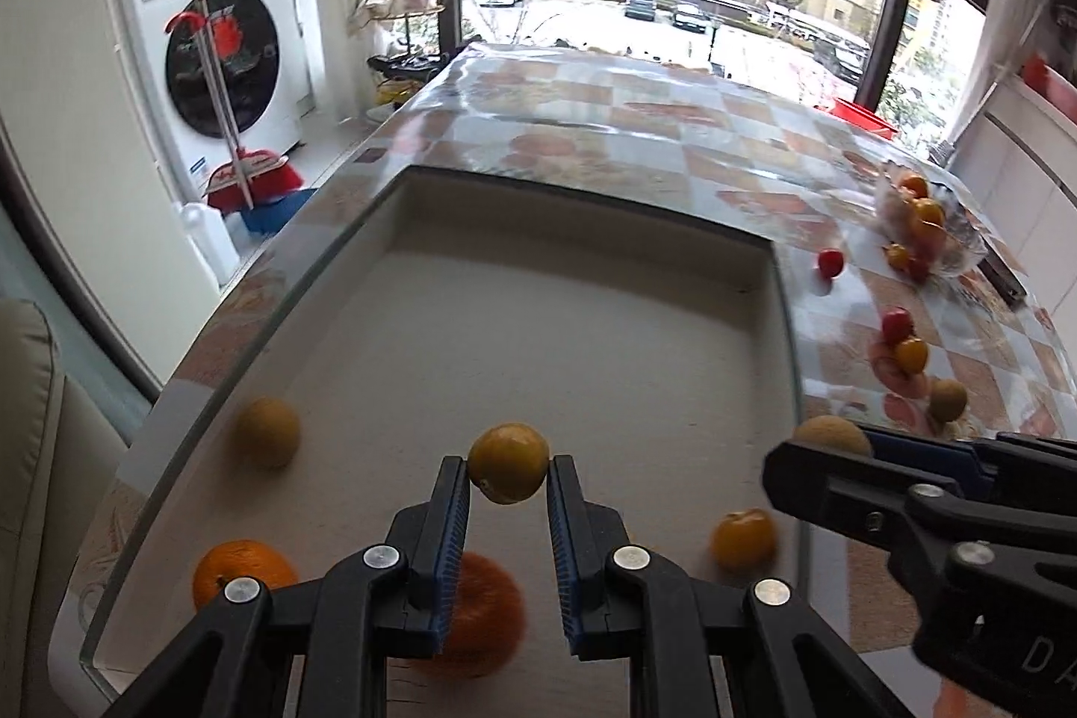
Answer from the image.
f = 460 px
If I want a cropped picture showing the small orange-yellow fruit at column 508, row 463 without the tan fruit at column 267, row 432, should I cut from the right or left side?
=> Left
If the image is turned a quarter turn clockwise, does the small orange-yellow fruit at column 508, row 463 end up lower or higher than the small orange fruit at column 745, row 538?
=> Higher
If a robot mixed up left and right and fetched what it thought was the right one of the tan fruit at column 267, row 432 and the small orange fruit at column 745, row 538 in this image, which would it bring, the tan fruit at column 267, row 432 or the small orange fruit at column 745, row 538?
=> The tan fruit
